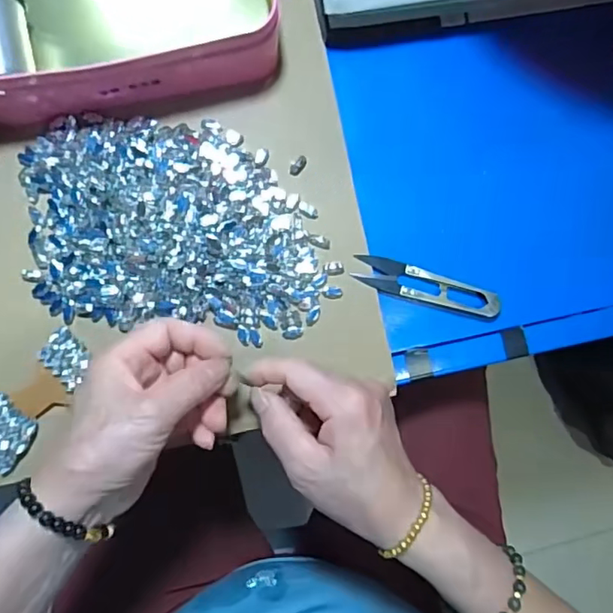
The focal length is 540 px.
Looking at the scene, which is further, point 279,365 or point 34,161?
point 34,161

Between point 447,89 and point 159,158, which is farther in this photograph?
point 447,89

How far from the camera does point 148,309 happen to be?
35.1 centimetres

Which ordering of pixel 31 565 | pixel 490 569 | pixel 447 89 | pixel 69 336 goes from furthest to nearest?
pixel 447 89 > pixel 69 336 > pixel 490 569 > pixel 31 565

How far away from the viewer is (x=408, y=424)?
48.0 centimetres

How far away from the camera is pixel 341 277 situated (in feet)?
1.193

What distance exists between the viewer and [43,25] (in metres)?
0.371

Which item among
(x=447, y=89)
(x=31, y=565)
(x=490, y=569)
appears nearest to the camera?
(x=31, y=565)

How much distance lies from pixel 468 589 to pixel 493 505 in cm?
19.7

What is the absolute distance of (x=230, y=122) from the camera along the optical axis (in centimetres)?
36.7

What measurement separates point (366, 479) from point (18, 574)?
0.551 ft

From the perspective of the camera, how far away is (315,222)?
365 millimetres

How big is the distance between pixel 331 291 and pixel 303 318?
0.086 ft

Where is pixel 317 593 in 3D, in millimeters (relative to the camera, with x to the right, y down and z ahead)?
(8, 208, 390)

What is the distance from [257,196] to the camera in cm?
35.8

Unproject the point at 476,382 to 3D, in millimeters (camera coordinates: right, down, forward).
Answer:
(148, 67, 465)

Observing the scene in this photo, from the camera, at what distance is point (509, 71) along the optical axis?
43.6 centimetres

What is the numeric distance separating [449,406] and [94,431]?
1.012 ft

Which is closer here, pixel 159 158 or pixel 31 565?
pixel 31 565

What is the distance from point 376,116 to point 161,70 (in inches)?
7.94

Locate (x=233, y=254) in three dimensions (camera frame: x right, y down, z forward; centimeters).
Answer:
(-4.6, -3.3, 34.9)

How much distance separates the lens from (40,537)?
0.849 ft

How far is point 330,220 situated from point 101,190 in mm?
147
